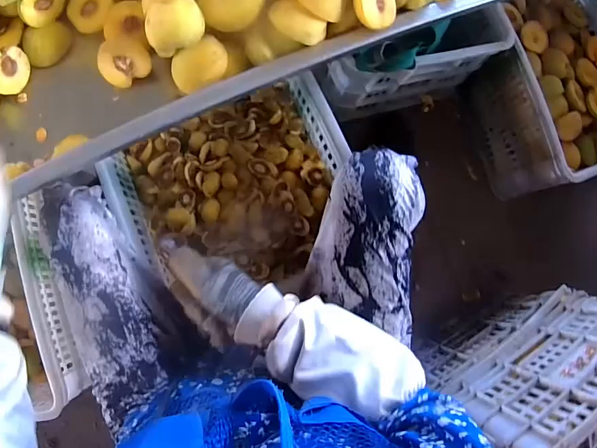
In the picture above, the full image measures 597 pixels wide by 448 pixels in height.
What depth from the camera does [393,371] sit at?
1.228 feet

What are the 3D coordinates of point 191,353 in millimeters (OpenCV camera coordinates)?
(-131, 168, 502)

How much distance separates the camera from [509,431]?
0.414 metres

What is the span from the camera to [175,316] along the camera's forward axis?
49.7 cm

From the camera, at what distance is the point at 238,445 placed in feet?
1.040

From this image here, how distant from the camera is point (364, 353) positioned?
39.7 centimetres

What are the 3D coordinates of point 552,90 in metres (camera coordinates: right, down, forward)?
(0.498, -0.230, 0.658)

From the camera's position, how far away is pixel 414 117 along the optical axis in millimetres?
899

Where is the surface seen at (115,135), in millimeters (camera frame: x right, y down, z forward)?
(-182, -88, 383)

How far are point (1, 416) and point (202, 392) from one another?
222mm

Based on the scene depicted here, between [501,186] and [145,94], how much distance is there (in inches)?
29.32

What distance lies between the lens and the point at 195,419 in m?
0.286

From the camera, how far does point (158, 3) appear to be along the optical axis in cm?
35.0

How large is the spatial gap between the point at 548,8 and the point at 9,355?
1067mm

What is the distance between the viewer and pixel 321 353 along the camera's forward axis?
1.307ft

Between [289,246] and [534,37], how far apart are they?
24.69 inches

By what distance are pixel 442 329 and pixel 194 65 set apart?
0.722 meters
